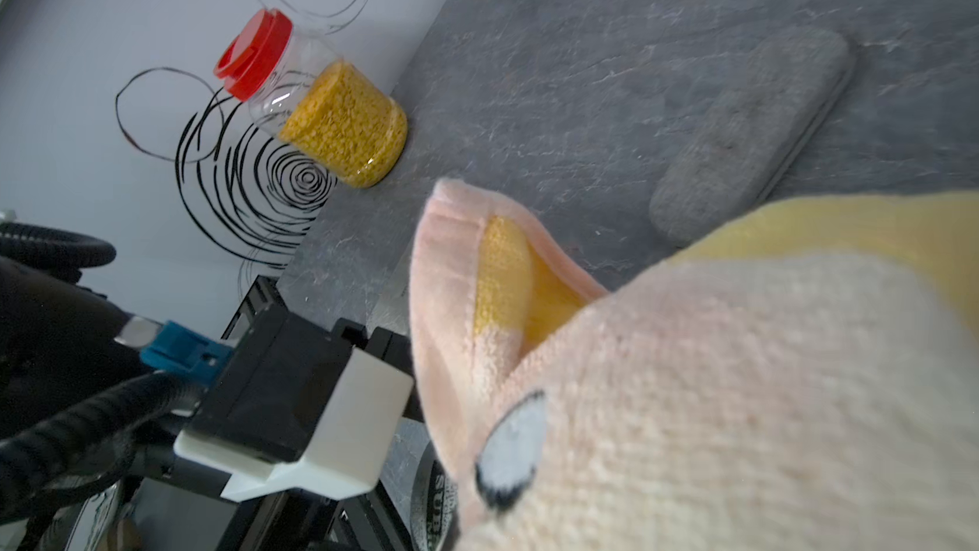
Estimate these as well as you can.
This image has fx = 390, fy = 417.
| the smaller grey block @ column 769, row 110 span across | 0.064 metres. |
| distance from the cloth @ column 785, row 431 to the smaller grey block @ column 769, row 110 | 0.273 metres. |
